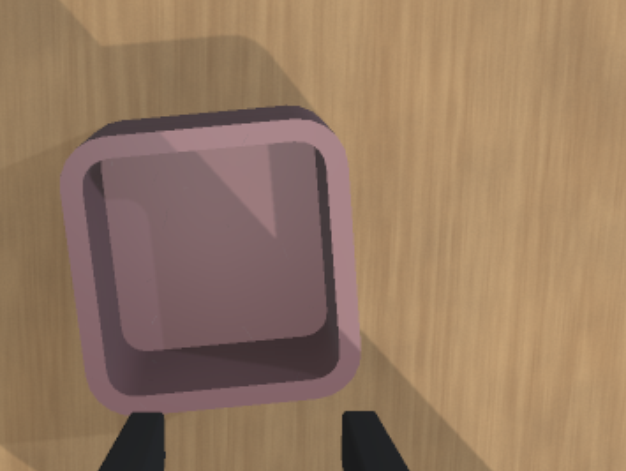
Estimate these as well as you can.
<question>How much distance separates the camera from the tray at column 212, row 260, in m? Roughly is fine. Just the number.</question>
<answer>0.31</answer>
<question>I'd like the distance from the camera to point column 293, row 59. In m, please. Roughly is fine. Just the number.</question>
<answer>0.30</answer>
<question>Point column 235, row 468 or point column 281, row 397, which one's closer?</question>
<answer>point column 281, row 397</answer>
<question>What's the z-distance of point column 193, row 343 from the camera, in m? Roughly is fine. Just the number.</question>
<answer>0.32</answer>
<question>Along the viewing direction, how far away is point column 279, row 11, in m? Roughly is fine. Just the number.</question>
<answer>0.29</answer>
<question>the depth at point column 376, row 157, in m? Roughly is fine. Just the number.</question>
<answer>0.31</answer>
